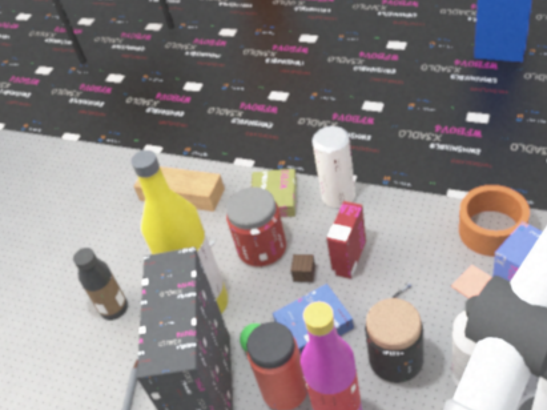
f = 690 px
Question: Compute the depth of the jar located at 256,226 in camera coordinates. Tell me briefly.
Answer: 39 inches from the camera.

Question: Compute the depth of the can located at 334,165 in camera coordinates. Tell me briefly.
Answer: 40 inches from the camera.

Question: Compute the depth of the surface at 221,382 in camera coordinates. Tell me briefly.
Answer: 34 inches from the camera.

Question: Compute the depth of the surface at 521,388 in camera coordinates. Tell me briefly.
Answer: 20 inches from the camera.

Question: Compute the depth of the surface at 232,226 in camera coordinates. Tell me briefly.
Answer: 39 inches from the camera.

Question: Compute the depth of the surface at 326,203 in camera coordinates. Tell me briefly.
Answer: 43 inches from the camera.

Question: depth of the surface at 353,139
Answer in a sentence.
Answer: It's 87 inches away.

